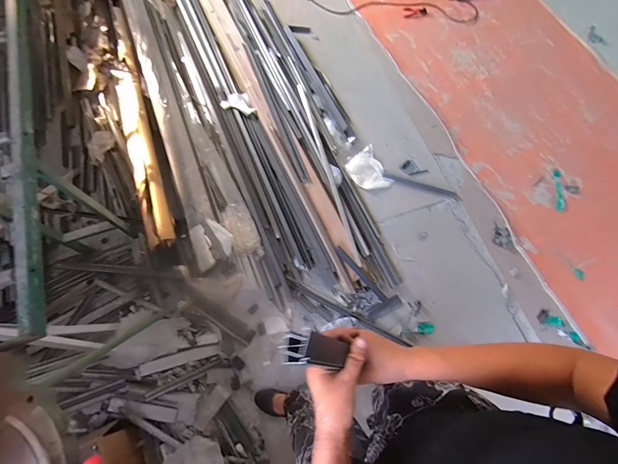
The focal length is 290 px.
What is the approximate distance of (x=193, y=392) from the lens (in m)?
1.22

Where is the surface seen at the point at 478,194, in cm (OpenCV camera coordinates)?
(94.0, -20.5, 162.1)

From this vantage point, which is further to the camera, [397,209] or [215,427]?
[397,209]

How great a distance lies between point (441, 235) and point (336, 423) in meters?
1.40

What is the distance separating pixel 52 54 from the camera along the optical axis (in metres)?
1.91

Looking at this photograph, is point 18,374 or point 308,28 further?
point 308,28

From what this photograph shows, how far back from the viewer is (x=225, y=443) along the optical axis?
1.17 metres

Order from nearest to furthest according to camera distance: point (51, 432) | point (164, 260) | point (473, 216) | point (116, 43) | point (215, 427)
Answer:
point (51, 432)
point (215, 427)
point (164, 260)
point (473, 216)
point (116, 43)

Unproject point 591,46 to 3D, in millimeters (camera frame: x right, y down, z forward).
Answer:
(1892, -1241, 1958)

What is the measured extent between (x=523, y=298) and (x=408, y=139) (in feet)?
3.48

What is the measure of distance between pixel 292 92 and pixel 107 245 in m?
1.36

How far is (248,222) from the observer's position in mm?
1499

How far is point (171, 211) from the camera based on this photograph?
4.659 feet

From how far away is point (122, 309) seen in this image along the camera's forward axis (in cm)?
127.7

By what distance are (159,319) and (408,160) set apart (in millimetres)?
1541

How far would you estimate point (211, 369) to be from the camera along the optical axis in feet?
4.22

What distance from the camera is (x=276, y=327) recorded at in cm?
136.4

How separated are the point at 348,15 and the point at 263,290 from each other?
6.436ft

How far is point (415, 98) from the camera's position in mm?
1797

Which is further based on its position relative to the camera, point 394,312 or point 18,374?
point 394,312

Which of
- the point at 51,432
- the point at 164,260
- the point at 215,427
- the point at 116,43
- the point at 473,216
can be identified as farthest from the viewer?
the point at 116,43

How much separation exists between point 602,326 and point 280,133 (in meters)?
1.90

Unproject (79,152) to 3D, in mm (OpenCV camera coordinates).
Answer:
(-1334, -461, 1699)
